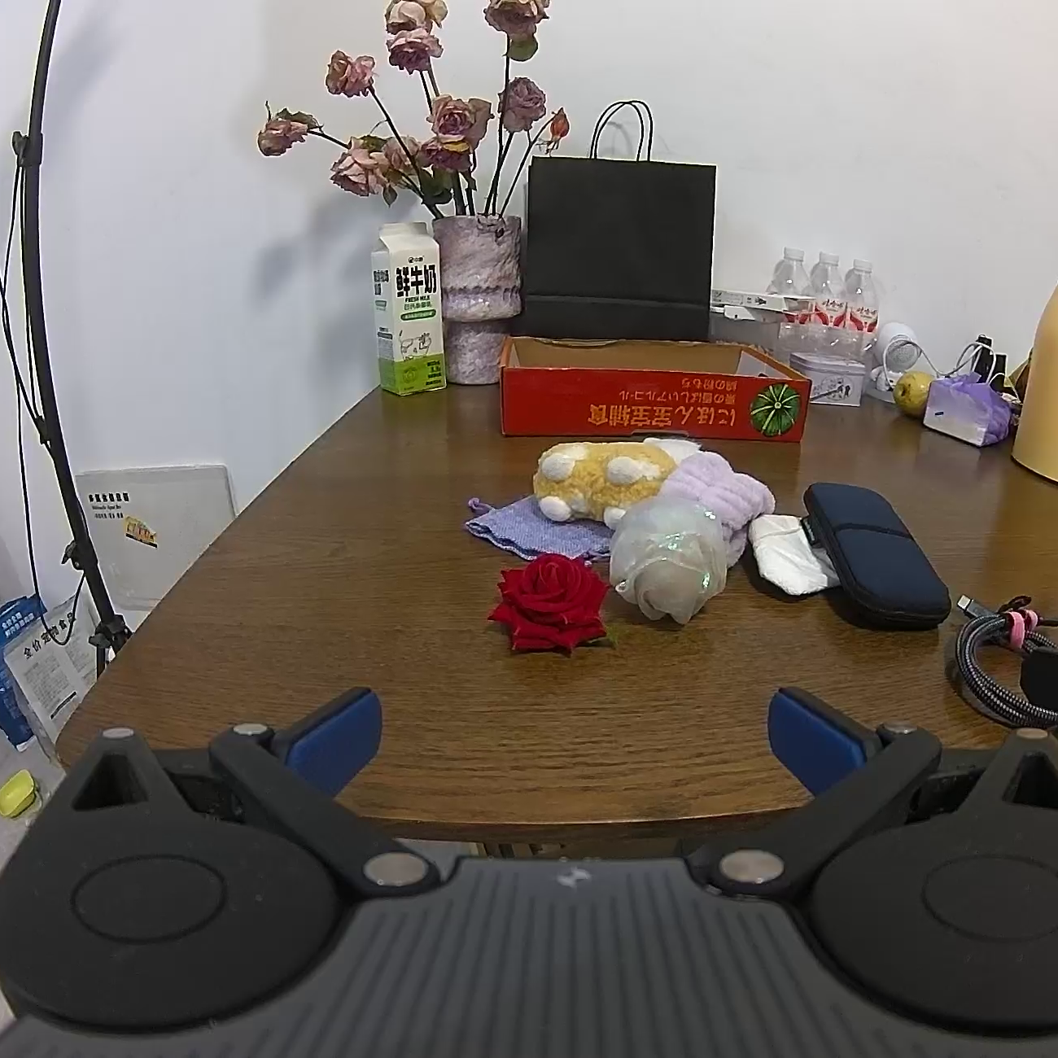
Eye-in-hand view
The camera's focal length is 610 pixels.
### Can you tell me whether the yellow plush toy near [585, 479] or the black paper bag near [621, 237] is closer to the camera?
yellow plush toy

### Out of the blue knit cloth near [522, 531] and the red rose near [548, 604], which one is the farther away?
blue knit cloth

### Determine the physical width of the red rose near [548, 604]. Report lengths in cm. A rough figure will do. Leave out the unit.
5

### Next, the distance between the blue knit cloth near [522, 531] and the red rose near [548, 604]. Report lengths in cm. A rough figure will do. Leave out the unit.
12

